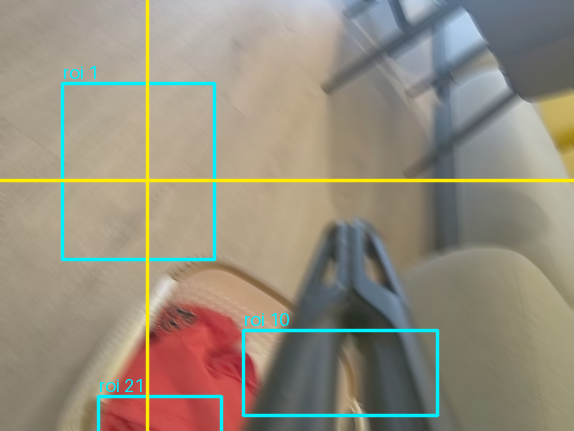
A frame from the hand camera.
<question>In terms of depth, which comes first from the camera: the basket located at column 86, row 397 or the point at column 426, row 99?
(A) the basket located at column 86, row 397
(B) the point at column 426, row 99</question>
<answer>A</answer>
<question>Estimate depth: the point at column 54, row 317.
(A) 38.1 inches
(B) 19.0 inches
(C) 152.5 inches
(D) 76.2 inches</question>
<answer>B</answer>
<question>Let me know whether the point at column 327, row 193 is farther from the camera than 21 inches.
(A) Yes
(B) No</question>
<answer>A</answer>
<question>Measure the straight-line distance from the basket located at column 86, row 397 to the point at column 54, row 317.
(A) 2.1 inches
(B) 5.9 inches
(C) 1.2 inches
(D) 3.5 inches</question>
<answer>B</answer>
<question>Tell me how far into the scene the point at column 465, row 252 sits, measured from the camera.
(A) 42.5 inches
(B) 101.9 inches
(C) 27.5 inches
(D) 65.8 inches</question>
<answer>C</answer>
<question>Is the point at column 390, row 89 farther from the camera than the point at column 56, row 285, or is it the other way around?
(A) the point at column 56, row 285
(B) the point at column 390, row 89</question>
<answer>B</answer>
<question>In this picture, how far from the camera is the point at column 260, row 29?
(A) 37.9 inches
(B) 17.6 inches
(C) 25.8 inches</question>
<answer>A</answer>
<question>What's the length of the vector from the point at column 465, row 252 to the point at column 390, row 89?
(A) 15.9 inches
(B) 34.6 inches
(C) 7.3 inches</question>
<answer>B</answer>
